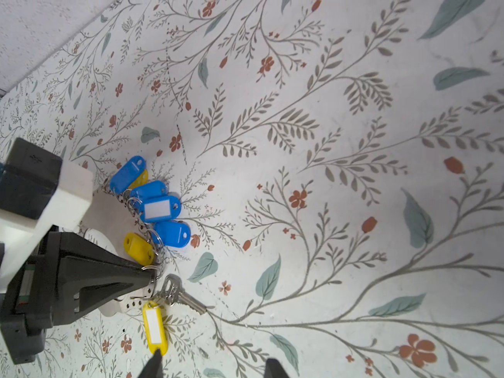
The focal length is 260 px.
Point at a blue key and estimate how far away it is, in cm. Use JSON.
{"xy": [160, 208], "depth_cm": 25.4}
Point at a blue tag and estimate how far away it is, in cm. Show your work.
Pixel: (135, 166)
Edge pixels: (111, 190), (143, 158)
Apparent size = sqrt((143 - 111)^2 + (190 - 158)^2) = 45 px
Actual size ≈ 5.0 cm
Depth = focal length * actual size / apparent size = 260 * 5.0 / 45 = 28.9 cm
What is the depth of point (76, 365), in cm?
31.2
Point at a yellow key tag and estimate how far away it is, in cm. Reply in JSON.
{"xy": [153, 312], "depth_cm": 23.9}
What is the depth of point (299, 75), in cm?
20.0
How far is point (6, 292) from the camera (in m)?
0.171
